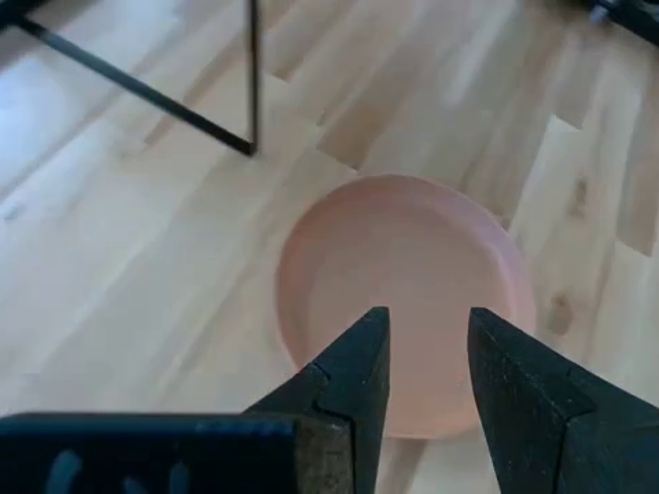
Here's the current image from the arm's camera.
How far is it, along the gripper's heading, from the fingertips to the terracotta plate at [405, 297]? Tell me briefly. 19.8 cm from the fingertips.
